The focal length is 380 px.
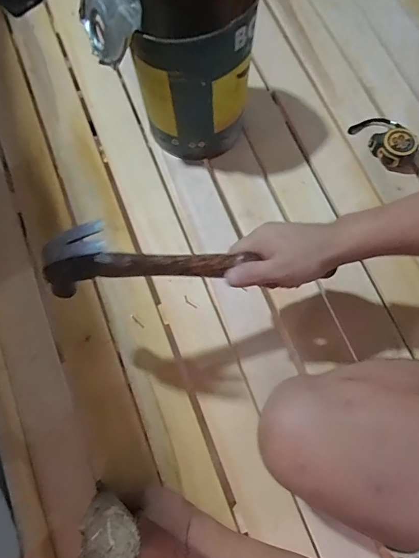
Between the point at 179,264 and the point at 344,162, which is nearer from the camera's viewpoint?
the point at 179,264

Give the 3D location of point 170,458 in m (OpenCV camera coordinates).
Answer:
(-0.053, 0.244, 0.490)

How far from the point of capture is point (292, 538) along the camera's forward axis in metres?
0.45

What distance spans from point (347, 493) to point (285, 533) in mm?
171

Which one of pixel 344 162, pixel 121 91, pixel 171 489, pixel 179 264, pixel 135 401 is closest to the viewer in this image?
pixel 179 264

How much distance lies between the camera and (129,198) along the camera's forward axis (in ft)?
2.10

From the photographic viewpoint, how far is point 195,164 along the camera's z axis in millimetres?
656

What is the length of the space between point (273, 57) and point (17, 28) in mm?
478

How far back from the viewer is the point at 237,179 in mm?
645

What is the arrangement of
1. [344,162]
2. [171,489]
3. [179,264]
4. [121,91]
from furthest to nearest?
[121,91] → [344,162] → [171,489] → [179,264]

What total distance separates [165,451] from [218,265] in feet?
0.88

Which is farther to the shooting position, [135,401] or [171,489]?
[135,401]

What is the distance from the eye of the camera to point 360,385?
1.282ft

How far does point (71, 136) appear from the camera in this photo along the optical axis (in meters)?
0.69

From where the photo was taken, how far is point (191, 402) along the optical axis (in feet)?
1.71

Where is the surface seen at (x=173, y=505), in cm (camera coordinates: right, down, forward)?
(-4.5, 28.0, 44.1)

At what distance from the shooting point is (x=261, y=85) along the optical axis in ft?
2.35

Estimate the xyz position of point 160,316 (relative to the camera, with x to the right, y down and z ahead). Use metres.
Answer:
(-0.073, 0.059, 0.574)

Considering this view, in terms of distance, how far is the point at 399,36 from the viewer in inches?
29.15

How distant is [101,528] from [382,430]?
0.27m

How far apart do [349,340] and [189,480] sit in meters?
0.30

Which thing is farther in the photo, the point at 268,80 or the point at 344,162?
the point at 268,80

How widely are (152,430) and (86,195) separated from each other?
0.39 meters
